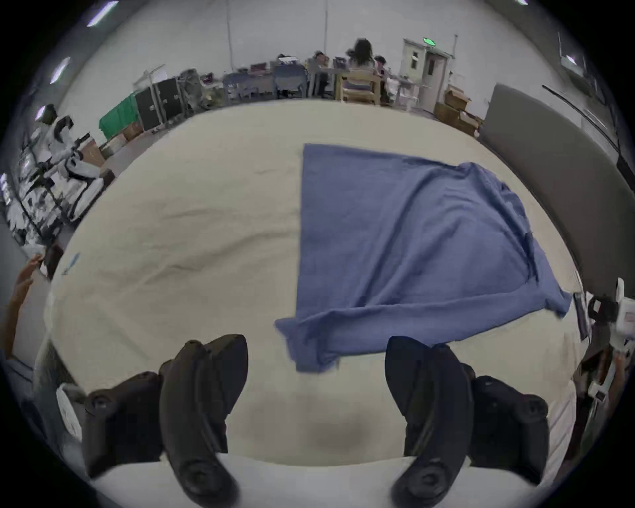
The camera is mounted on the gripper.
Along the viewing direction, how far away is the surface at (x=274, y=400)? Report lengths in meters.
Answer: From the lens, the surface at (x=274, y=400) is about 0.153 m away.
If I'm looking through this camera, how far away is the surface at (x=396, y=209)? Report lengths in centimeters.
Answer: Measured from the camera, the surface at (x=396, y=209) is 30.1 cm away.
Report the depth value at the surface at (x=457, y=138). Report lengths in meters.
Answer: Seen from the camera, the surface at (x=457, y=138) lies at a depth of 0.703 m.
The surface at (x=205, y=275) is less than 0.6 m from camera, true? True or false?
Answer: True
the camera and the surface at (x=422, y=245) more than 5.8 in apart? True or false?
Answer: True
